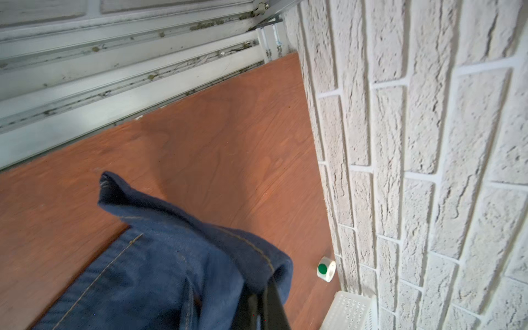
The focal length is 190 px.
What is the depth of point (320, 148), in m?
0.416
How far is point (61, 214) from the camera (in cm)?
15.6
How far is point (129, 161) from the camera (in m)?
0.183
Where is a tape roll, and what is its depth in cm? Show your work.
Location: (327, 264)
Edge pixels: (322, 278), (330, 259)
Span in pixels = √((330 - 322)² + (278 - 259)²) = 21 px
Physical span ≈ 5.3 cm
Distance = focal length × physical span / span in pixels = 190 × 5.3 / 21 = 48.0 cm
